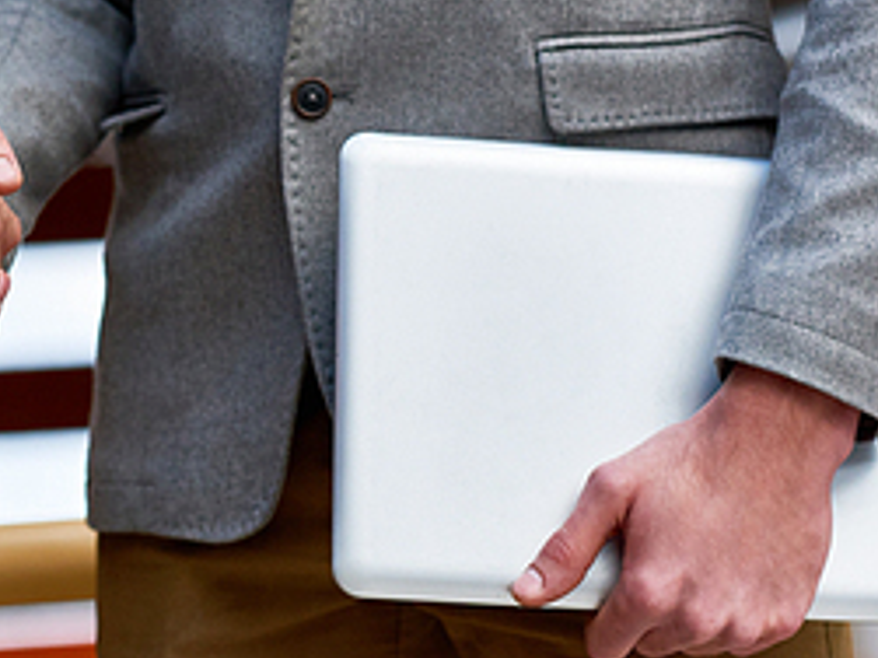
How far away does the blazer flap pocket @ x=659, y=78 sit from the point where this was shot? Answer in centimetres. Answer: 146.0 cm
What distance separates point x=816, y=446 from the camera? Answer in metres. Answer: 1.339 m
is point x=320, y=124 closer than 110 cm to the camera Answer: no
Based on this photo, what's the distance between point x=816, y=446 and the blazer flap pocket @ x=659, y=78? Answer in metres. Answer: 0.231 m
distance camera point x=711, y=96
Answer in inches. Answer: 57.6 in
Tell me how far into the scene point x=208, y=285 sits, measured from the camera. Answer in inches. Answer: 61.1 in
